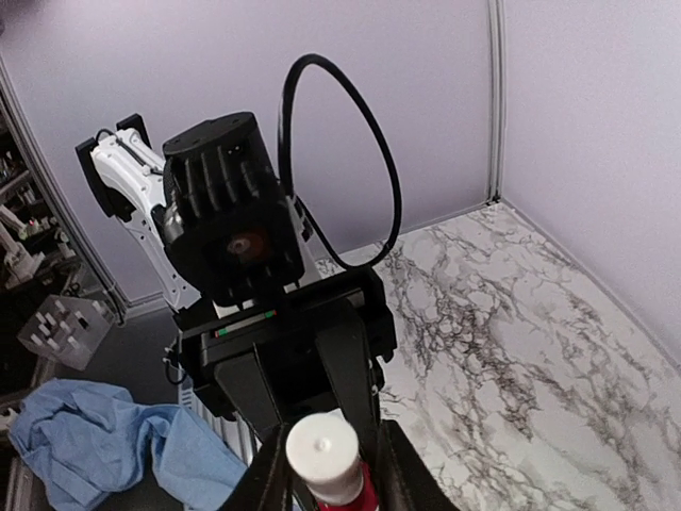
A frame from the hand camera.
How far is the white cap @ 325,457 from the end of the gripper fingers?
3.0 centimeters.
